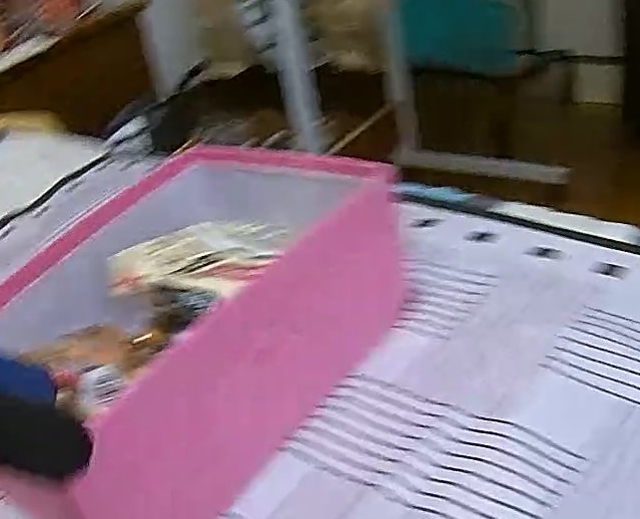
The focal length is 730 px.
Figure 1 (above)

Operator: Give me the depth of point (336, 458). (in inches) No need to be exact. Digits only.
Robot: 16
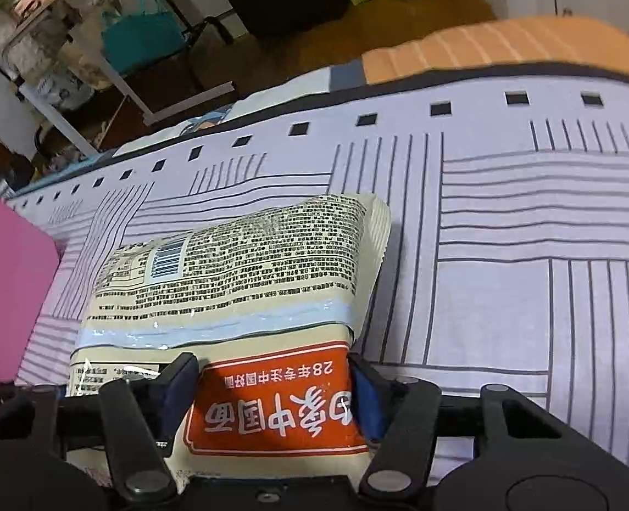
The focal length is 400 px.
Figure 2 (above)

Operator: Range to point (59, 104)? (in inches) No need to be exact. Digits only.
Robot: 54
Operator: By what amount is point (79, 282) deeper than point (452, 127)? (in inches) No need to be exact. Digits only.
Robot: 3
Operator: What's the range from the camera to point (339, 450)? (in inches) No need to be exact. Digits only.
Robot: 4
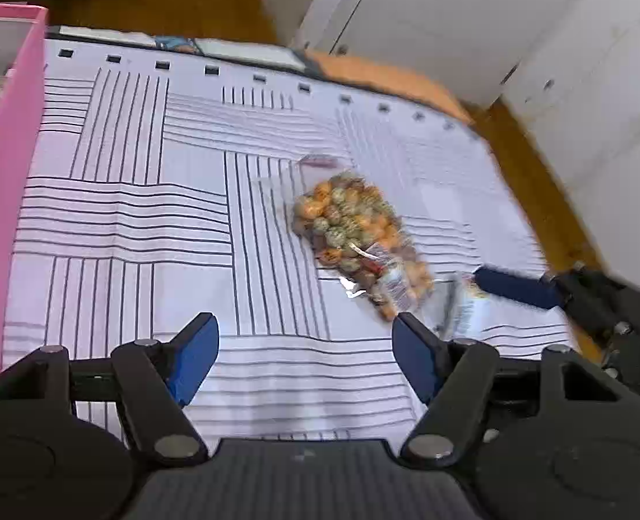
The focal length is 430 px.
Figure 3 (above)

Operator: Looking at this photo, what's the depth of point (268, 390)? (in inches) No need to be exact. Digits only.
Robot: 11
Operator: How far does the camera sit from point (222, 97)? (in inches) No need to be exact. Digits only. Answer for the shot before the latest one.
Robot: 46
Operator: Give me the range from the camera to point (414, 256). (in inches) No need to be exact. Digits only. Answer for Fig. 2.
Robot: 8
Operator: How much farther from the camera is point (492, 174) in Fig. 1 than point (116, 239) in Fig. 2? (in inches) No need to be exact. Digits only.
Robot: 44
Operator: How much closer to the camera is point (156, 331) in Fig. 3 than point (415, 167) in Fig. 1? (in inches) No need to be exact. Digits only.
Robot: 50
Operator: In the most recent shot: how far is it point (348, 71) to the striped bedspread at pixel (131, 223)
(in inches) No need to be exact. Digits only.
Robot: 15
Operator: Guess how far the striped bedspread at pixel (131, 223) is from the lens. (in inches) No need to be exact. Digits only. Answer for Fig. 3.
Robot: 11
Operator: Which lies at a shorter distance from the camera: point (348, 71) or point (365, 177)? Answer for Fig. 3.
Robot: point (365, 177)
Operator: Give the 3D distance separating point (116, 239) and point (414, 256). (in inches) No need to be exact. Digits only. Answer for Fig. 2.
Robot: 10
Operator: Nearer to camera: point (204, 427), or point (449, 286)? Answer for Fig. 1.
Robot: point (204, 427)
